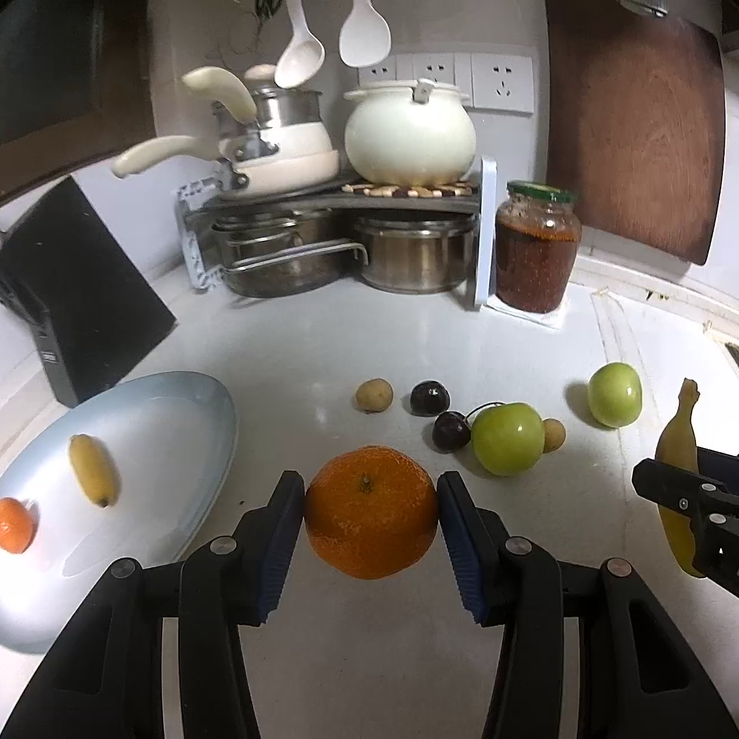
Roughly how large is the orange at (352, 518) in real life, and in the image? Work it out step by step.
Real size: about 4.3 cm
Endpoints: (307, 534), (435, 491)
Size in pixels = sqrt((435 - 307)^2 + (534 - 491)^2) = 135 px
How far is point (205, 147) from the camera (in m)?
0.285
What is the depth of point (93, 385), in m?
0.286
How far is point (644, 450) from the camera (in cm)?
21.7
